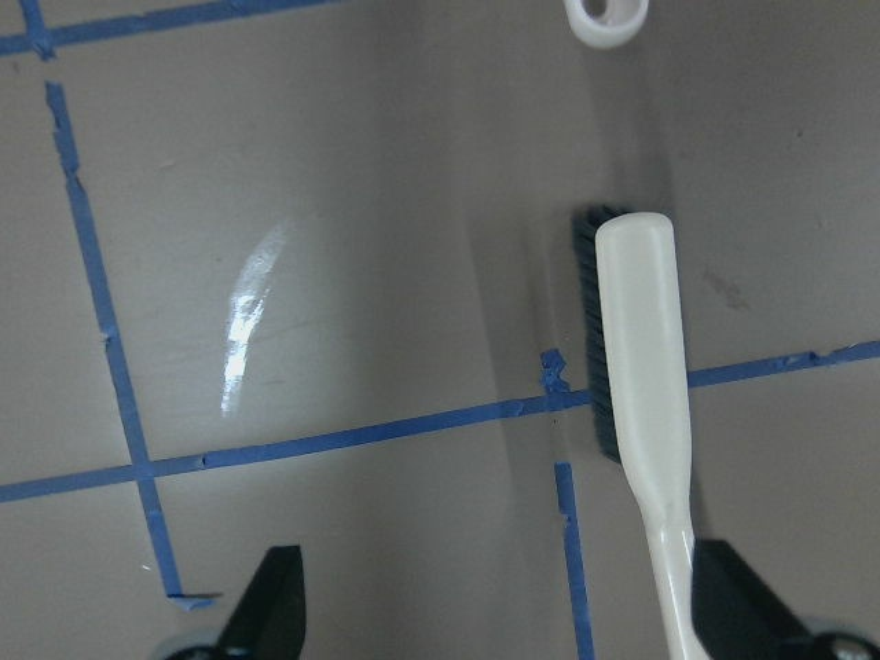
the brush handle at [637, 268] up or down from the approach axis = up
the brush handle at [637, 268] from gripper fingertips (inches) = 7.3
